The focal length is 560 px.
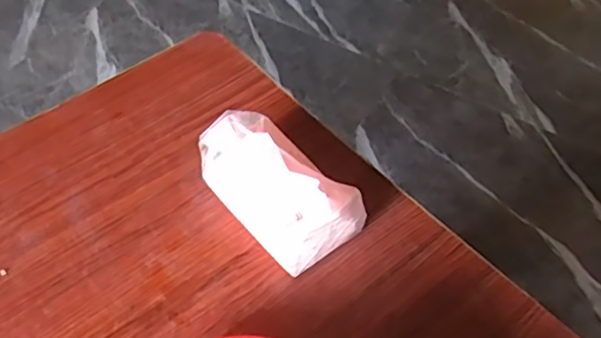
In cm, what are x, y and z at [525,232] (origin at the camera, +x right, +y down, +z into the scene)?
(47.7, 13.6, 121.2)

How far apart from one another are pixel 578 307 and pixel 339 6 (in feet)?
3.577

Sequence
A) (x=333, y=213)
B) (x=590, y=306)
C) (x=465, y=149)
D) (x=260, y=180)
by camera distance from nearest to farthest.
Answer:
(x=333, y=213), (x=260, y=180), (x=590, y=306), (x=465, y=149)

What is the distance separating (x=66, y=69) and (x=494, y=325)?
1247 mm

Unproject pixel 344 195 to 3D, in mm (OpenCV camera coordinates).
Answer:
(39, 24, 510)

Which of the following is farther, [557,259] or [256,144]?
[557,259]

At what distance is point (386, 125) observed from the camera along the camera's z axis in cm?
138.8

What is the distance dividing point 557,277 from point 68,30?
1340mm

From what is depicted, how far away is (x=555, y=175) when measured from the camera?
1371 millimetres

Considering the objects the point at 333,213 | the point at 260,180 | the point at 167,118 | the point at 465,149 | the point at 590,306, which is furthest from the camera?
the point at 465,149

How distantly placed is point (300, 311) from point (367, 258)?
3.55 inches

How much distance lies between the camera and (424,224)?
0.589 metres

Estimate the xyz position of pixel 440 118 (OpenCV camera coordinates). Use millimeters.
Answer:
(345, -123, 1416)

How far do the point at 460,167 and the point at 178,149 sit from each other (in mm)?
839

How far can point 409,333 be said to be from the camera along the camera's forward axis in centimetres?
52.0

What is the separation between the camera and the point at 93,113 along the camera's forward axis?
0.663 meters

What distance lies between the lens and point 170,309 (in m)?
0.520

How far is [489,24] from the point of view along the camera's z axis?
179.9 cm

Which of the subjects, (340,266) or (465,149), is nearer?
(340,266)

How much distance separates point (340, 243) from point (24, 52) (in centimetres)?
122.2

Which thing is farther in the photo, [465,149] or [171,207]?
[465,149]

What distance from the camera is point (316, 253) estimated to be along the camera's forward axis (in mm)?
532

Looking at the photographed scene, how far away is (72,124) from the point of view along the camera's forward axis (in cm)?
64.8
